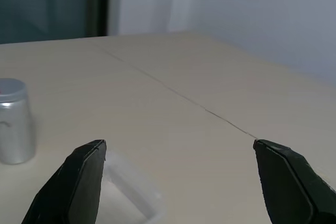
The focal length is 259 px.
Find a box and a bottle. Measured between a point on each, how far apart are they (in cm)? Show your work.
Box: pixel (121, 200), depth: about 35.7 cm
Bottle: pixel (8, 121), depth: about 34.1 cm
Difference in the image plane: about 18.4 cm
Depth difference = 35.7 - 34.1 = 1.6 cm
Distance = sqrt(difference in the image plane^2 + depth difference^2) = sqrt(18.4^2 + 1.6^2) = 18.5 cm
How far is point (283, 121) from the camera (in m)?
0.608
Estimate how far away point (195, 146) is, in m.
0.480
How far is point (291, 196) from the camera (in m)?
0.091
